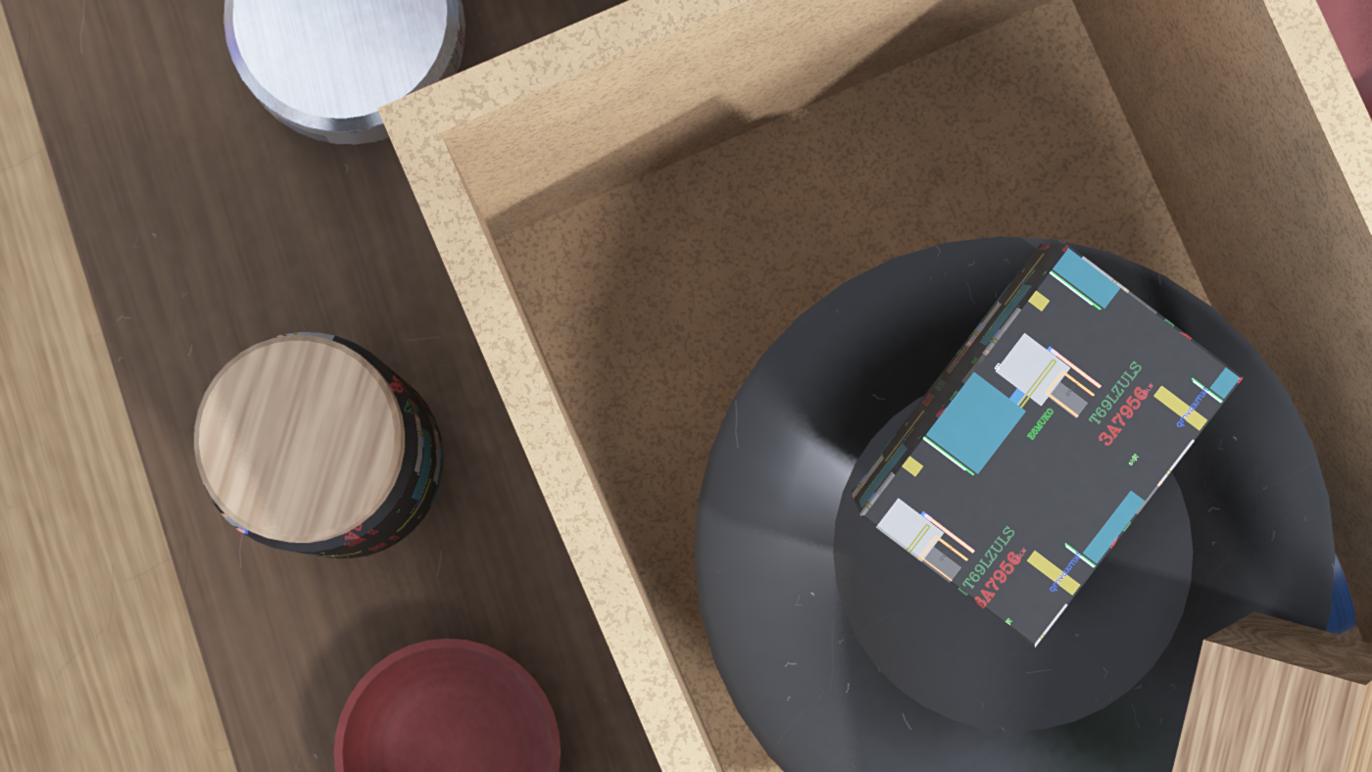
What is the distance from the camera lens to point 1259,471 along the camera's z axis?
83.5 cm

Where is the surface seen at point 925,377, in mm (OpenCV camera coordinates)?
(79, -3, 865)

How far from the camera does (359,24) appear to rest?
0.942 m

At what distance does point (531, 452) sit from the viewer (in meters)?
0.743

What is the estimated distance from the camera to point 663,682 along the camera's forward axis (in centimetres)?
73.8

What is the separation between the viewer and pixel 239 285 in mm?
969

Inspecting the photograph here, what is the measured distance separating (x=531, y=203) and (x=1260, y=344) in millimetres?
261

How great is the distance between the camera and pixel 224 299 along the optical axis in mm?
968

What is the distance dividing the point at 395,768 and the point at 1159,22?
37.7cm

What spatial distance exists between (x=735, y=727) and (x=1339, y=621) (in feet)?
0.717

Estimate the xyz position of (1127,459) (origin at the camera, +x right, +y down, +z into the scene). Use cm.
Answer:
(12.9, 2.2, 76.6)

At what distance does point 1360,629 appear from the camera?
0.952 metres

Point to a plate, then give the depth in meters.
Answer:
(910, 644), 0.870 meters

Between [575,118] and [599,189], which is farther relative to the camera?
[599,189]

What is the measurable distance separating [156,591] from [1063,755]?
1.119m

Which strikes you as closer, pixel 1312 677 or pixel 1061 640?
pixel 1312 677

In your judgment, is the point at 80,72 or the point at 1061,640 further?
the point at 80,72

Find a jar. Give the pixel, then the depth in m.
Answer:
(318, 447), 0.838 m

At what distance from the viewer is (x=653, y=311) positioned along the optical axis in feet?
3.167
